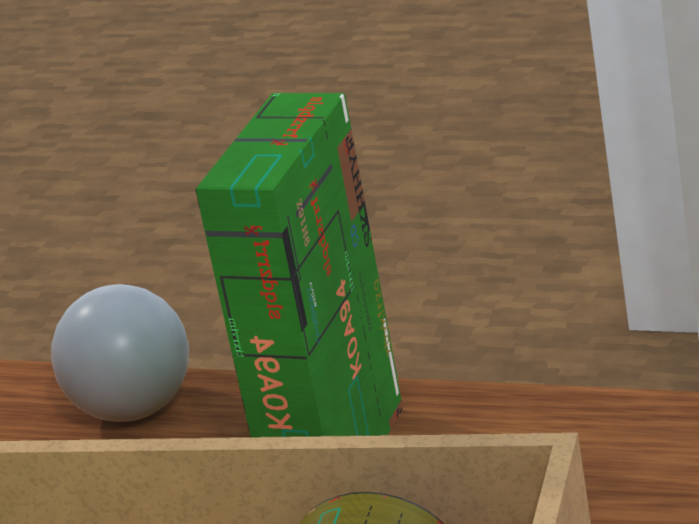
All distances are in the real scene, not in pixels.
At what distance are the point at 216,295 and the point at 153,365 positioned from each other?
6.285ft

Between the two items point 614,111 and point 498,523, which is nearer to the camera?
point 498,523

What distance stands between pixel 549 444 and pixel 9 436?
331 millimetres

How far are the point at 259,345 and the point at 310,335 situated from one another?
0.022 meters

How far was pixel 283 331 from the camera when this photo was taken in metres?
1.023

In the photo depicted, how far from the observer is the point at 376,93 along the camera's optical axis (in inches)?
137.96

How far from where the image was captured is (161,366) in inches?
44.78

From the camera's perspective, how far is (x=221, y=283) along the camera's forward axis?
3.350 feet

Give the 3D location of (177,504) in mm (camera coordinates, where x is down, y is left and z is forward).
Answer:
(103, 73, 1014)

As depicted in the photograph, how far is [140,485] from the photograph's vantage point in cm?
101.3

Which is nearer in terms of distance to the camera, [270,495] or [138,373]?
[270,495]

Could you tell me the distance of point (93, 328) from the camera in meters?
1.133

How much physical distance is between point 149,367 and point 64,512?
4.82 inches

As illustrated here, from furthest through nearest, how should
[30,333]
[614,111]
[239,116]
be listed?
[239,116], [30,333], [614,111]

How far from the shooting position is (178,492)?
1.010 meters

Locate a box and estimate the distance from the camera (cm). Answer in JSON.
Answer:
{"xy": [300, 273], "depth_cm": 101.7}

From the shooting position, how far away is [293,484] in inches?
39.16

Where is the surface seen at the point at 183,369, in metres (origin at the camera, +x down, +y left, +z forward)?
(0.052, 0.080, 1.155)
